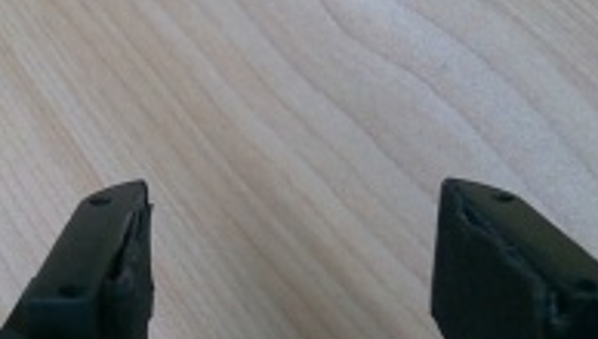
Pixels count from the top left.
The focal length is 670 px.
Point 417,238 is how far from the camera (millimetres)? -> 156 millimeters
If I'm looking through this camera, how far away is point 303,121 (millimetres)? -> 161 millimeters
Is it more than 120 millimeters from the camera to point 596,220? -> yes
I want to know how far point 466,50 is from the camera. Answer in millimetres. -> 166 millimeters
